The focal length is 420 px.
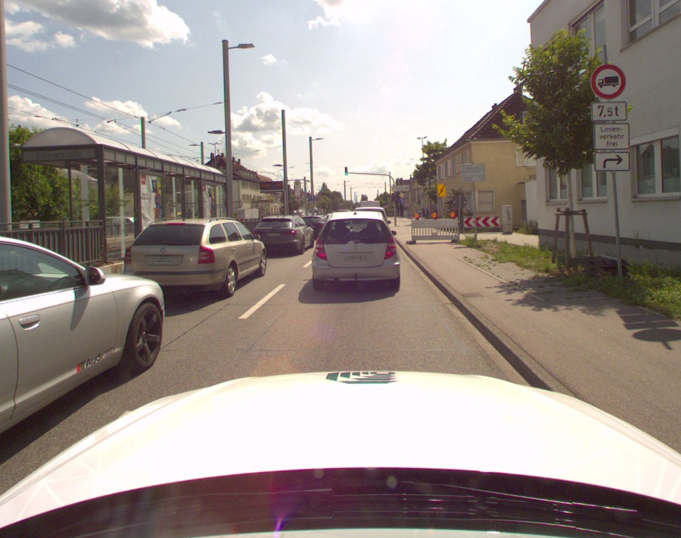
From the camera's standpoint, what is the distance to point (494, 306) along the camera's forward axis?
6188mm

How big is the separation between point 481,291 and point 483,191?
2294cm

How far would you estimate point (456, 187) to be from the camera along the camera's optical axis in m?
32.9

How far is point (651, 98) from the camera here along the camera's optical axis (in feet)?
36.5

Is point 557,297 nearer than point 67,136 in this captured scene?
Yes

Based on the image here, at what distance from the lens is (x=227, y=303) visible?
24.5 feet

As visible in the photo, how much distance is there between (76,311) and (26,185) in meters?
39.6

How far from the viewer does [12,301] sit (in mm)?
2870

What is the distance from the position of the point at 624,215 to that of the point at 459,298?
958cm

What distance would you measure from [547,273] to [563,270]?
0.39 metres

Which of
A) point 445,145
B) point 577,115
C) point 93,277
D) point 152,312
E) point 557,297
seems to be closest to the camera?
point 93,277

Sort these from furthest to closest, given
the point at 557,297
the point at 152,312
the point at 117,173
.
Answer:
the point at 117,173 > the point at 557,297 > the point at 152,312

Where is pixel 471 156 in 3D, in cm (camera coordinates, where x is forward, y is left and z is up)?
(2798, -904, 764)

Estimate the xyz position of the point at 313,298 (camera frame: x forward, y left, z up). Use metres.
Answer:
(7.92, 0.47, -0.49)

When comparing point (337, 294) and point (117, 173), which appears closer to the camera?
point (337, 294)

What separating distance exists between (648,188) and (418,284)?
8447 mm

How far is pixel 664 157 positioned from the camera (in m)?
11.5

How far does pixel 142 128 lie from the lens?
30.3 meters

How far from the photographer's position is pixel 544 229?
18.9 meters

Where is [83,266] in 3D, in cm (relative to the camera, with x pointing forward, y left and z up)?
(339, 199, 3)

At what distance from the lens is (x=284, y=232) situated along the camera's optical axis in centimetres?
1532

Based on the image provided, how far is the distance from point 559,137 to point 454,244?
9.00 metres

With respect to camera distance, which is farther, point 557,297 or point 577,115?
point 577,115
